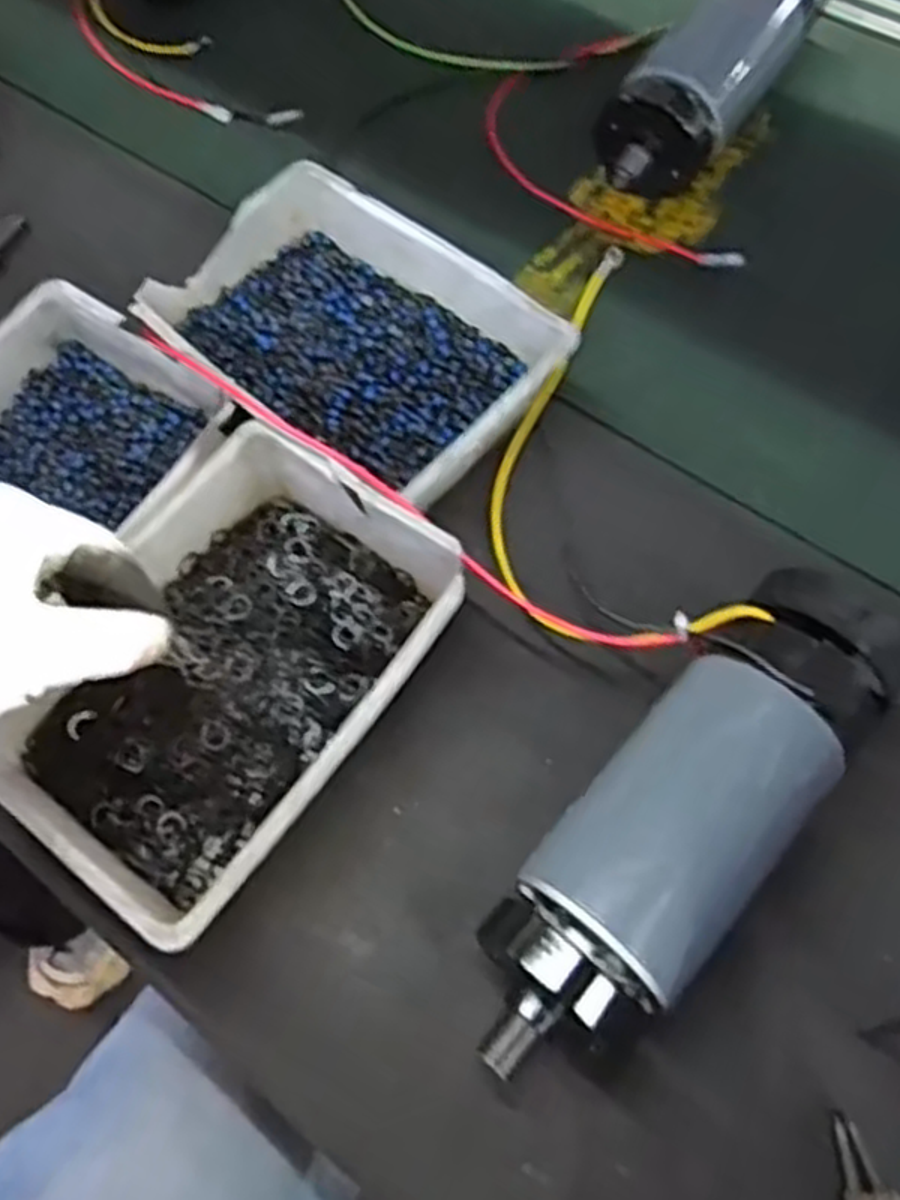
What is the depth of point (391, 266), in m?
0.531
